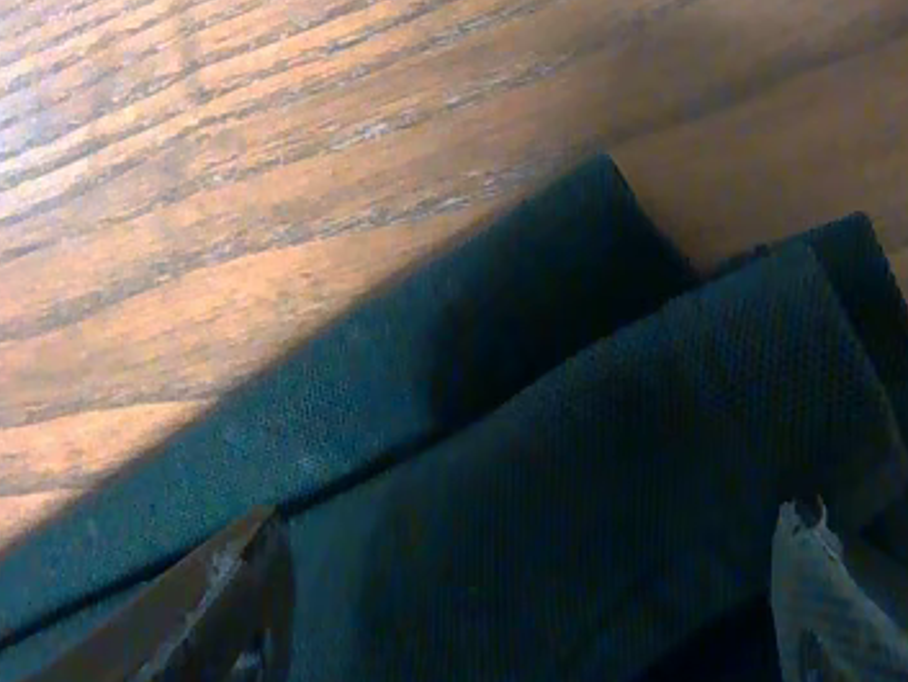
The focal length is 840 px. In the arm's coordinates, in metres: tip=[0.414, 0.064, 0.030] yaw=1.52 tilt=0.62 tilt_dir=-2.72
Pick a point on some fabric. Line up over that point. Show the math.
Fabric: pixel (531, 446)
Going straight down, the gripper lands at: (575, 532)
Error right in the image ≈ -0.006 m
Error up in the image ≈ 0.012 m
Image right, in the arm's axes = (cos(yaw), sin(yaw)) = (cos(1.52), sin(1.52)) = (0.051, 0.999)
Image up, in the arm's axes = (-sin(yaw), cos(yaw)) = (-0.999, 0.051)
Move = error right · image right + error up · image up = -0.006 · (0.051, 0.999) + 0.012 · (-0.999, 0.051) = (-0.012, -0.005) m
Target = tip + move = (0.414, 0.064) + (-0.012, -0.005) = (0.402, 0.059) m
Distance to move = √((-0.012)² + (-0.005)²) = 0.013 m
Lined up to begin with (within 0.02 m)? 0.013 < 0.02, so yes
